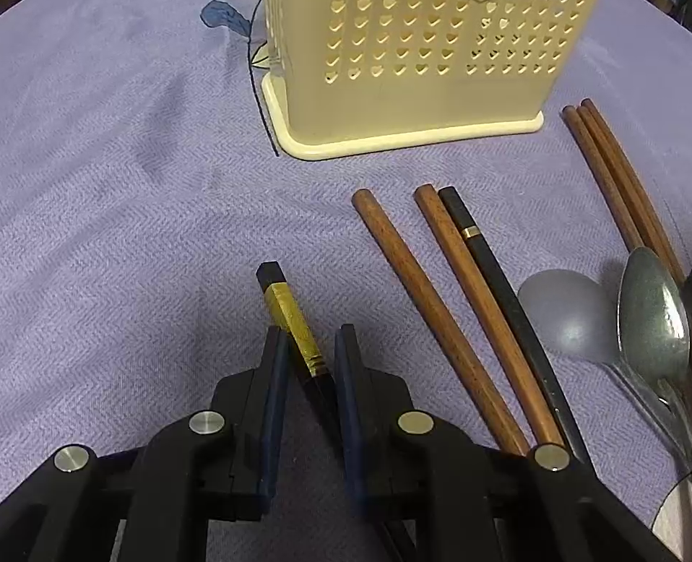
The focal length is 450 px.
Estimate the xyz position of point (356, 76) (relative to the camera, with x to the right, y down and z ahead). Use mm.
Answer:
(5, -71, 144)

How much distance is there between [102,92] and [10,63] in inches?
3.74

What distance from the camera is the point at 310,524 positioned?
0.351 feet

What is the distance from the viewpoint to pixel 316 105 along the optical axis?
0.494 ft

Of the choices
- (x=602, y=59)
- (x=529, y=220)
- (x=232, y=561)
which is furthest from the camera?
(x=602, y=59)

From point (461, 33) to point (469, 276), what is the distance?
0.085 metres

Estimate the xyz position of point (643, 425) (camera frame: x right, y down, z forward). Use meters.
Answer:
(0.107, 0.055, 0.127)

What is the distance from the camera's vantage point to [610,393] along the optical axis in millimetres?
133

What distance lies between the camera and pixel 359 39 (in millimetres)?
131

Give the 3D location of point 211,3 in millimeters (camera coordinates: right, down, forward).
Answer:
(-82, -170, 225)

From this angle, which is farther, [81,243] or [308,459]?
[81,243]

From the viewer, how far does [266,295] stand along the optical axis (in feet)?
0.448

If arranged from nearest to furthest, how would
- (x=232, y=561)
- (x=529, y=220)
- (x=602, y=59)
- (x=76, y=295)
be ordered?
1. (x=232, y=561)
2. (x=76, y=295)
3. (x=529, y=220)
4. (x=602, y=59)

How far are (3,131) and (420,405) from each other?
221 millimetres

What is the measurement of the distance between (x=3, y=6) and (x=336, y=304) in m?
0.792

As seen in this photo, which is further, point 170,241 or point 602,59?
point 602,59

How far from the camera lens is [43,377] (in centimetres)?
11.4

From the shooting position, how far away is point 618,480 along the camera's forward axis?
0.118 m

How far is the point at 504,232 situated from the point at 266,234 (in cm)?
8.9

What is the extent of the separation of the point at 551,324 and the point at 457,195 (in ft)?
0.195

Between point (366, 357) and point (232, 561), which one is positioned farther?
point (366, 357)

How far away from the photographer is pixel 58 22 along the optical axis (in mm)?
213

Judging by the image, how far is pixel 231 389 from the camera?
0.306ft
